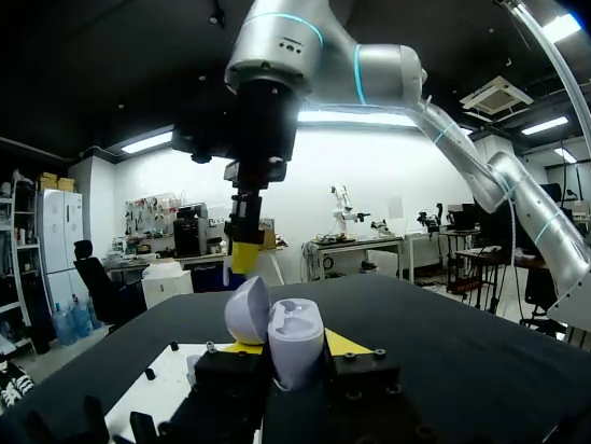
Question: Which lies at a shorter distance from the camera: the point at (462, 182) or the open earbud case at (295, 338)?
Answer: The open earbud case at (295, 338)

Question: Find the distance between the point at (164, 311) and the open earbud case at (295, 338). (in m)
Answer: 0.532 m

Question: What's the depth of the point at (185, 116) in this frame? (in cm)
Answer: 16.2 cm

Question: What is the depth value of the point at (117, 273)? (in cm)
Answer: 279.3 cm

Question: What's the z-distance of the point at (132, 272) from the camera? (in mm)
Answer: 2829 mm

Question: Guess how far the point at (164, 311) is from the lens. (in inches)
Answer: 18.3 in

